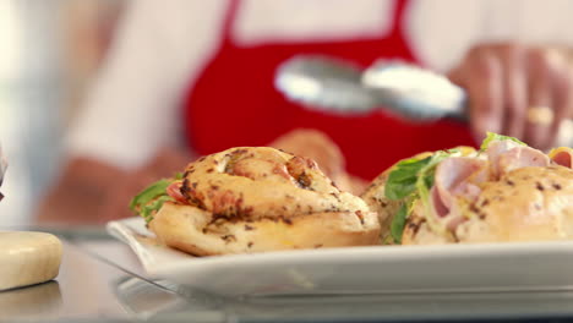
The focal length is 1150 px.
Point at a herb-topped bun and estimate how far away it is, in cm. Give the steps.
Pixel: (254, 206)
Edge pixels: (134, 201), (376, 215)
Size in pixels = sqrt((376 - 134)**2 + (215 - 201)**2) = 242 px
Physical size ~ 10.9 cm
Depth = focal length * physical size / size in pixels = 1150 * 10.9 / 242 = 51.8 cm
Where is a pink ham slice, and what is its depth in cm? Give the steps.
Pixel: (457, 186)
Edge pixels: (441, 217), (471, 158)
Size in pixels = sqrt((471 - 441)**2 + (217 - 158)**2) = 66 px
Physical size ~ 2.9 cm
Depth = focal length * physical size / size in pixels = 1150 * 2.9 / 66 = 50.5 cm
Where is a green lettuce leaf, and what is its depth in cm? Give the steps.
Pixel: (413, 187)
Edge pixels: (391, 233), (440, 151)
Size in pixels = sqrt((440 - 391)**2 + (233 - 151)**2) = 96 px
Physical size ~ 4.3 cm
Depth = focal length * physical size / size in pixels = 1150 * 4.3 / 96 = 51.5 cm
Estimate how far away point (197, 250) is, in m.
0.53
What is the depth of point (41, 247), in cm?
54.8
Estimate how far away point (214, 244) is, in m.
0.51
